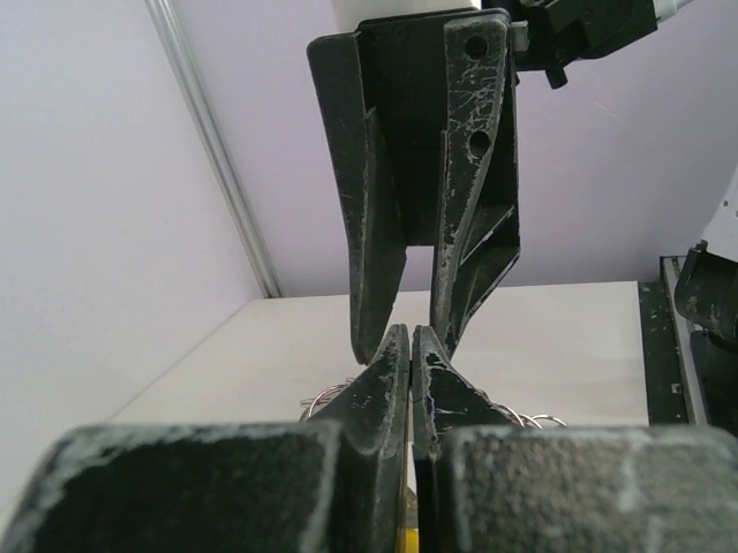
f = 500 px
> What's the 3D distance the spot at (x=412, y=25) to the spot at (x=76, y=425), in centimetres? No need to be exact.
72 centimetres
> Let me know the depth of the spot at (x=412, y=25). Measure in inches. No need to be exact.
7 inches
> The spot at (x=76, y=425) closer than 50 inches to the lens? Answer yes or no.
yes
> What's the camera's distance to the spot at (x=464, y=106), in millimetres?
172 millimetres
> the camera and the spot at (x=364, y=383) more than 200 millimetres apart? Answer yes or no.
no
